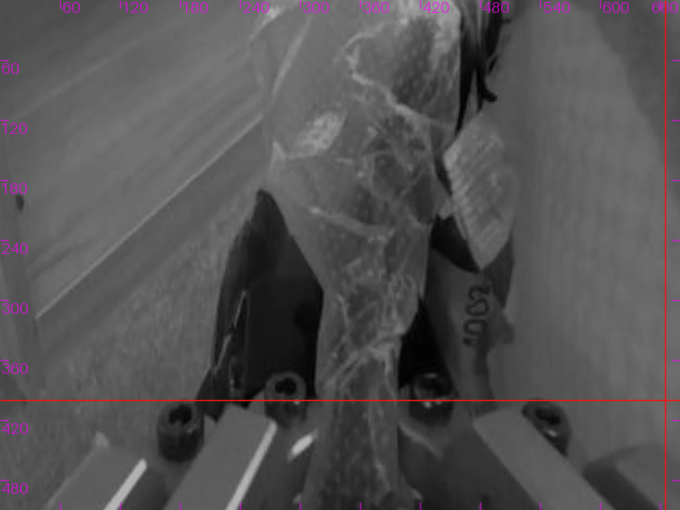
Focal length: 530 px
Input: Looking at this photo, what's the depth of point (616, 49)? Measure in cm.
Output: 9.9 centimetres
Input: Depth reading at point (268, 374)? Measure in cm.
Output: 10.4 centimetres
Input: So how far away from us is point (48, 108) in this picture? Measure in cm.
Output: 41.4 centimetres
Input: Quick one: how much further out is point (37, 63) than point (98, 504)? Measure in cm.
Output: 35.8 centimetres
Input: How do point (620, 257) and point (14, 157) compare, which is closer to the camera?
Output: Point (620, 257)
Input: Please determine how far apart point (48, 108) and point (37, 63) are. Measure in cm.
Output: 4.1 centimetres
